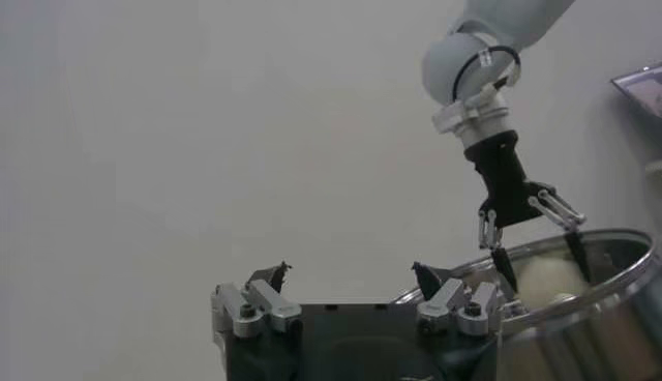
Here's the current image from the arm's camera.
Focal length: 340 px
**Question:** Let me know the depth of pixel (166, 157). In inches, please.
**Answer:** Around 26.2 inches.

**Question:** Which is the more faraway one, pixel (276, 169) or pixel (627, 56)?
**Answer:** Pixel (627, 56).

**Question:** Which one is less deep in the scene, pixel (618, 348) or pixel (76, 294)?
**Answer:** Pixel (618, 348).

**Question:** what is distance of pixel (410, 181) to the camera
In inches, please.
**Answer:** Around 29.8 inches.

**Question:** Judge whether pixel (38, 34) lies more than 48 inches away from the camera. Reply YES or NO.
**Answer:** NO.

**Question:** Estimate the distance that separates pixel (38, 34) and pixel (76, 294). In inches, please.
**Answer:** Around 19.7 inches.

